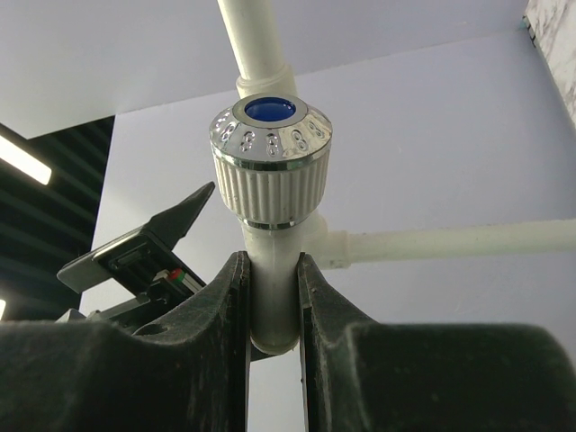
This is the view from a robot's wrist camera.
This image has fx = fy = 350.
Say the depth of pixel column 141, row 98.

Seen from the camera, pixel column 141, row 98 lies at a depth of 84.2 cm.

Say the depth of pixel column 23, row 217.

Seen from the camera, pixel column 23, row 217 lies at a depth of 204.7 cm.

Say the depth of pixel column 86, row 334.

Seen from the camera, pixel column 86, row 334 lies at a depth of 3.7 cm.

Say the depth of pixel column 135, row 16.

Seen from the camera, pixel column 135, row 16 lies at a depth of 65.9 cm.

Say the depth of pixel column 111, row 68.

Seen from the camera, pixel column 111, row 68 lies at a depth of 76.3 cm.

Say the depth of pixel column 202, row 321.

Seen from the camera, pixel column 202, row 321 lies at a depth of 8.0 cm.

